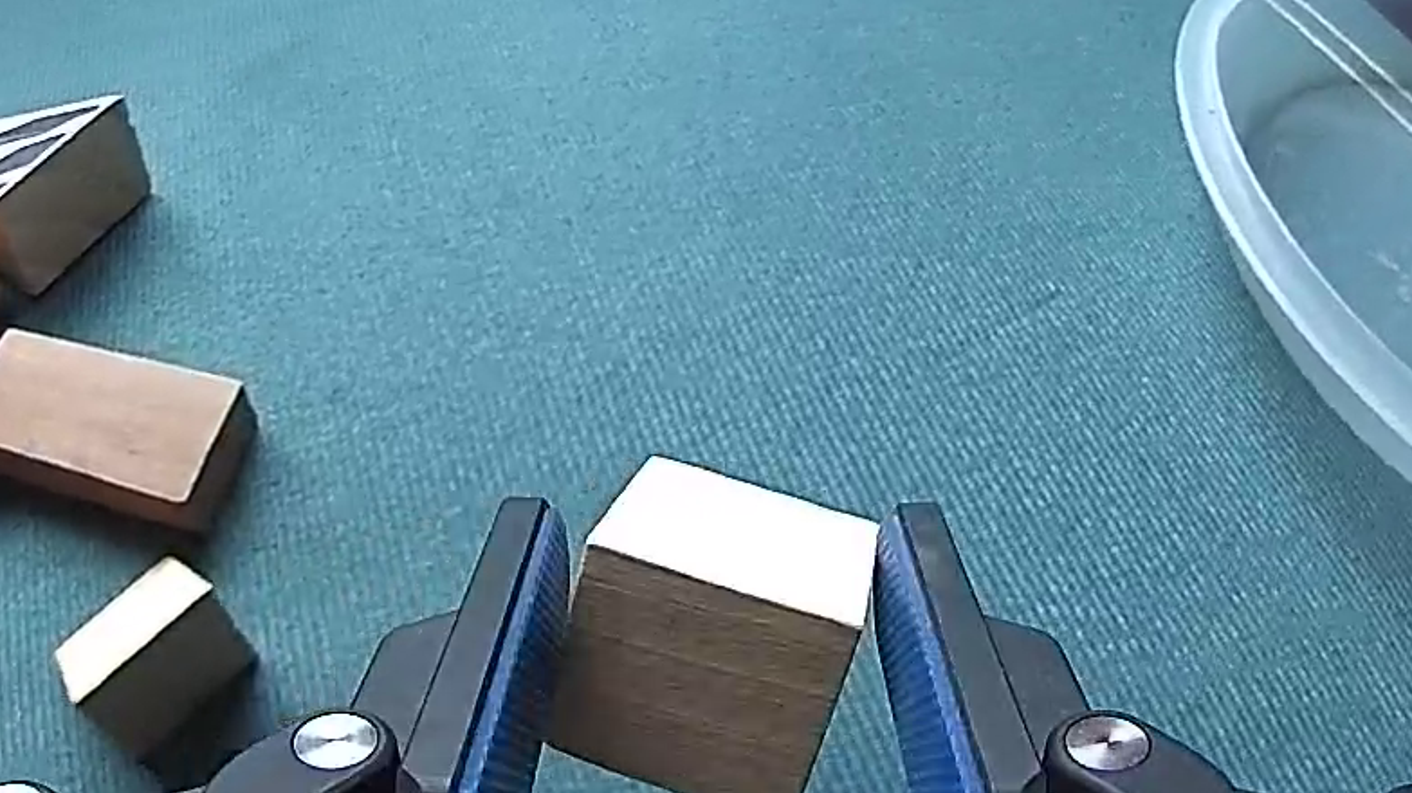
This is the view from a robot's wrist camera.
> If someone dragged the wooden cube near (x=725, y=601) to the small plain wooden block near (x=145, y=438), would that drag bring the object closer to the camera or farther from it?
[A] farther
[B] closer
[A]
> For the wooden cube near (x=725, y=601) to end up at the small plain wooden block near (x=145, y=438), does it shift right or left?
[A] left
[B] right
[A]
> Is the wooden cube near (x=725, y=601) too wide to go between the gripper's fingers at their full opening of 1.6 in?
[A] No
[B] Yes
[A]
